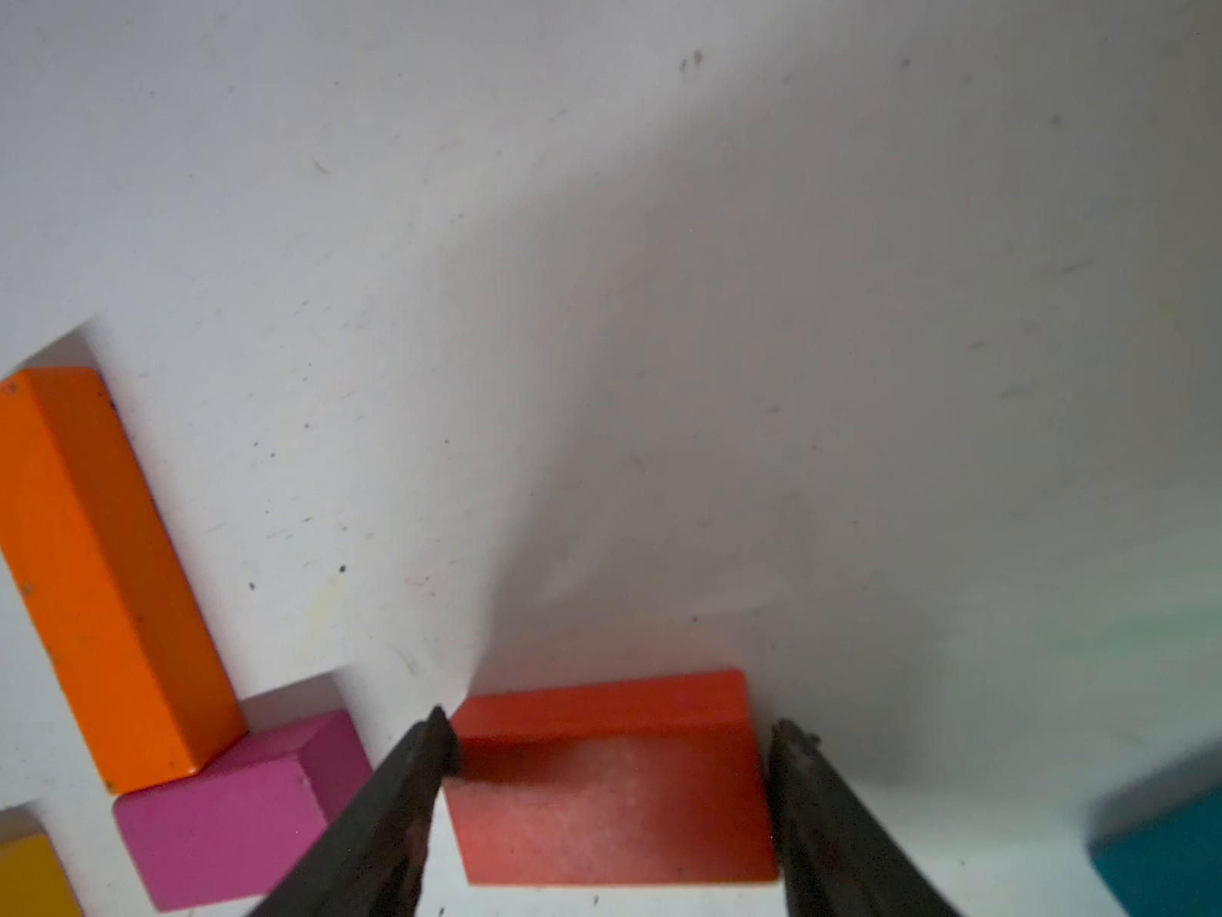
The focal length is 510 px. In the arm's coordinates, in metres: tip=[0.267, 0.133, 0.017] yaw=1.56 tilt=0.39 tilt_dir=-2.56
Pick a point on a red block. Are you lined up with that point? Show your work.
Red block: pixel (616, 801)
Spot straight below the gripper: (596, 748)
Offset right in the image: about 0.004 m
Offset up in the image: about -0.006 m
Image right, in the arm's axes = (cos(yaw), sin(yaw)) = (cos(1.56), sin(1.56)) = (0.011, 1.000)
Image up, in the arm's axes = (-sin(yaw), cos(yaw)) = (-1.000, 0.011)
Move = offset right * image right + offset up * image up = 0.004 * (0.011, 1.000) + (-0.006) * (-1.000, 0.011) = (0.006, 0.004) m
New position = tip + move = (0.267, 0.133) + (0.006, 0.004) = (0.273, 0.137) m
Distance to move = sqrt(0.006^2 + 0.004^2) = 0.007 m
Lined up (within 0.02 m)? 0.007 < 0.02, so yes
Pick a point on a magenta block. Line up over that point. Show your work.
Magenta block: pixel (234, 811)
Spot straight below the gripper: (596, 748)
Offset right in the image: about -0.080 m
Offset up in the image: about -0.025 m
Image right, in the arm's axes = (cos(yaw), sin(yaw)) = (cos(1.56), sin(1.56)) = (0.011, 1.000)
Image up, in the arm's axes = (-sin(yaw), cos(yaw)) = (-1.000, 0.011)
Move = offset right * image right + offset up * image up = -0.080 * (0.011, 1.000) + (-0.025) * (-1.000, 0.011) = (0.024, -0.080) m
New position = tip + move = (0.267, 0.133) + (0.024, -0.080) = (0.291, 0.053) m
Distance to move = sqrt(0.024^2 + (-0.080)^2) = 0.084 m
Lined up already (within 0.02 m)? 0.084 >= 0.02, so no
